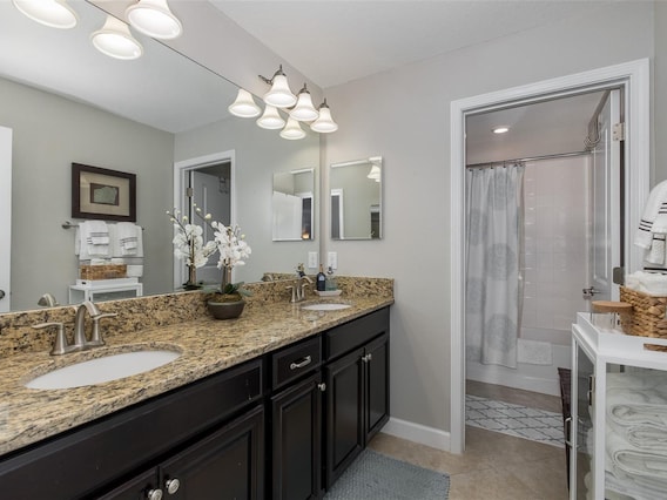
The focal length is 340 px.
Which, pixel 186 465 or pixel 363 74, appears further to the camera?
pixel 363 74

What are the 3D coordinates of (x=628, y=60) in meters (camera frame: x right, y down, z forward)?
(1.41, -0.91, 1.67)

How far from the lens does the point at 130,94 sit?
133cm

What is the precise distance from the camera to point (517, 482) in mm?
1814

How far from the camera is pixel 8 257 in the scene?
1005 mm

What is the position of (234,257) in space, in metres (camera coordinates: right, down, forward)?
(-0.48, 0.04, 1.60)

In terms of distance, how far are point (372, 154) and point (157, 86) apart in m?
1.37

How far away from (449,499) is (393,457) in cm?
40

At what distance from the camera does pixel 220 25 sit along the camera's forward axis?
171 centimetres

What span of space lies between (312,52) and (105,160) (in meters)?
1.41

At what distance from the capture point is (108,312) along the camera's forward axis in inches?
47.3

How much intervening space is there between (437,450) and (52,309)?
2130 millimetres

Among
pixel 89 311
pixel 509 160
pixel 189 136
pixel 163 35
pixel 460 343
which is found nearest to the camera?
pixel 89 311

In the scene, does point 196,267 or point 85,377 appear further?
point 196,267

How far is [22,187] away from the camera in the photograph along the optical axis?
3.37ft

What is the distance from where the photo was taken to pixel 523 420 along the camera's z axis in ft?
8.19

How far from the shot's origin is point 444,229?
6.89 feet

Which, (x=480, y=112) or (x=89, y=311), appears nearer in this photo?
(x=89, y=311)

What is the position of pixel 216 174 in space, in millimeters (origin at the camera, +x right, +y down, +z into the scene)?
(-607, -392, 1717)

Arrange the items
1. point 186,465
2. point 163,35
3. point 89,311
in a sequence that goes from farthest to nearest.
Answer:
1. point 163,35
2. point 89,311
3. point 186,465

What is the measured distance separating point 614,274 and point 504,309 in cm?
145

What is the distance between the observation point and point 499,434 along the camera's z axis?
7.50 feet

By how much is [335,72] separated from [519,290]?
252 cm
